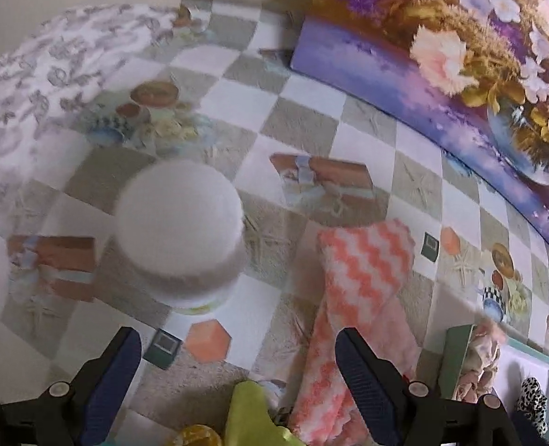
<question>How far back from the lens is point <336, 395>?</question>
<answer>154mm</answer>
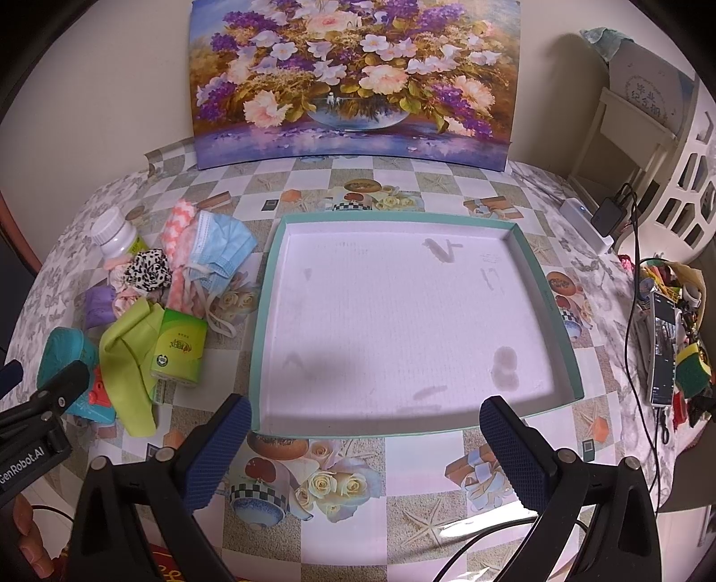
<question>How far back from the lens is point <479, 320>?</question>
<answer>260mm</answer>
